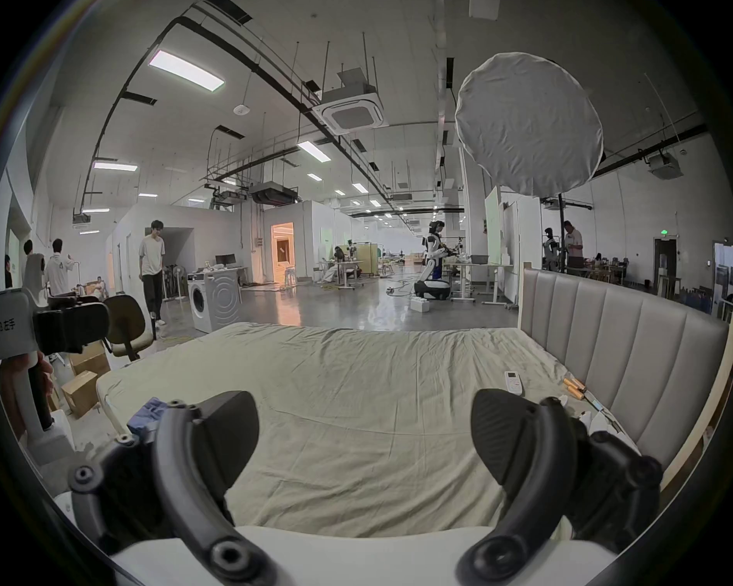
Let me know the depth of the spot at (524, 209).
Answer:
247.1 centimeters
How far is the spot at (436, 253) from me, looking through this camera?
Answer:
398.1 centimeters
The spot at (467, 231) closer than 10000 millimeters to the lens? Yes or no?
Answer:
yes
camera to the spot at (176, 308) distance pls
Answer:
414.5 centimeters
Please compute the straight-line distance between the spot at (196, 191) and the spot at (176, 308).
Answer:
480.2 centimeters
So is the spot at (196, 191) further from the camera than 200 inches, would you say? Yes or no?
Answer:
yes
